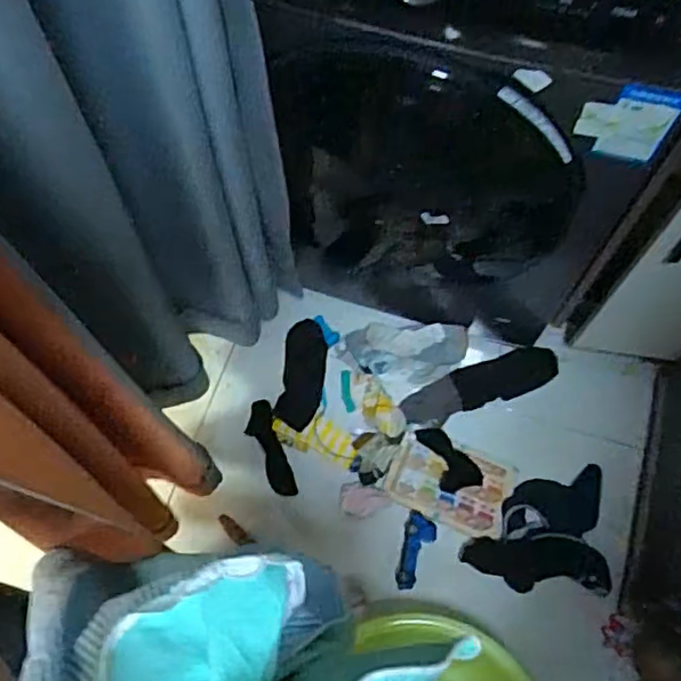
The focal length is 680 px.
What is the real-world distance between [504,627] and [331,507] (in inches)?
14.33

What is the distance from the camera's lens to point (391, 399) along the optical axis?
1.30m

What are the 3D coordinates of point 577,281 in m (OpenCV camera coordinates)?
(0.420, -0.104, 1.205)

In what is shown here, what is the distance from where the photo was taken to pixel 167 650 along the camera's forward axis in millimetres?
384

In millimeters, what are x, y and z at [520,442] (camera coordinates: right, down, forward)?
(337, 192, 1275)

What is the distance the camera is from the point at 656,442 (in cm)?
125.3

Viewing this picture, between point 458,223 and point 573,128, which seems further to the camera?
point 458,223

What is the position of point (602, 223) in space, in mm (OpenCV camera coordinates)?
(429, -191, 1113)

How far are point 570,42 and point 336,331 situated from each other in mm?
759

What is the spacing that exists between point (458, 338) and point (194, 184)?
2.046 ft

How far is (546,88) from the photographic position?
2.406 feet

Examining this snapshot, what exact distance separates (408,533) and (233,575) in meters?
0.85

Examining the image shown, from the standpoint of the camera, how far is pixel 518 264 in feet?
3.99

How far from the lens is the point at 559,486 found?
1251 millimetres

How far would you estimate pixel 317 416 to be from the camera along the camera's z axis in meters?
1.29

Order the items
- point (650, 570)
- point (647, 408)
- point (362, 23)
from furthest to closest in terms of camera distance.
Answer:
point (647, 408) > point (650, 570) > point (362, 23)

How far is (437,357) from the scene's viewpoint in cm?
129.0

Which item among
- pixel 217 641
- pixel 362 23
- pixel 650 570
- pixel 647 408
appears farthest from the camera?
pixel 647 408

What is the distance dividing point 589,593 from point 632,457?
25.9 centimetres

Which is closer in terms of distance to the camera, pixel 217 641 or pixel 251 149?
pixel 217 641

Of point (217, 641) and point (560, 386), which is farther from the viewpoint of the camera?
point (560, 386)

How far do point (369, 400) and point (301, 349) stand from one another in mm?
170

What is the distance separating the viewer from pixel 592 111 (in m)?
0.74
